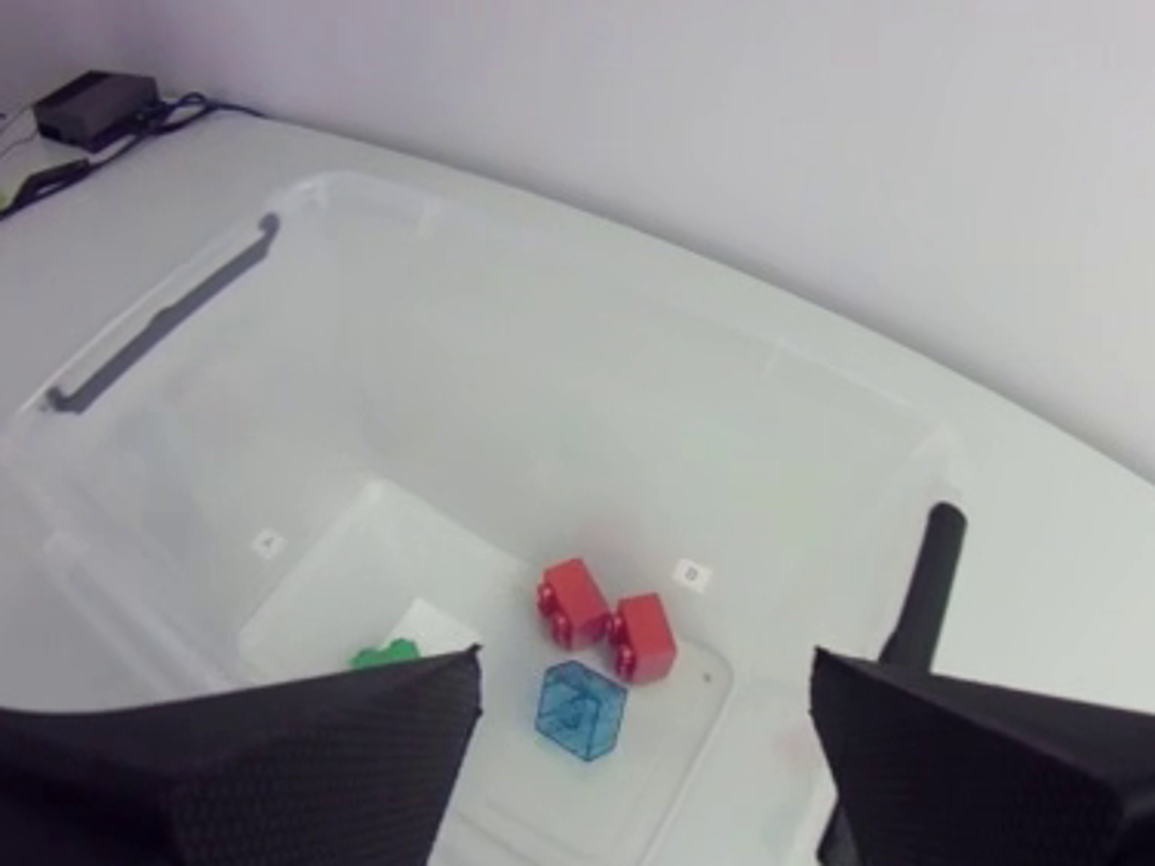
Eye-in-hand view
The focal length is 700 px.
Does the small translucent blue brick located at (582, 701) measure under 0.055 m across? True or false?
true
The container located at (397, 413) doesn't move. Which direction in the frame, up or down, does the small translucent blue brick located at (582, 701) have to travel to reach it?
up
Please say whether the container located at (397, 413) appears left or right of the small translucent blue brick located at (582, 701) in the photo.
left
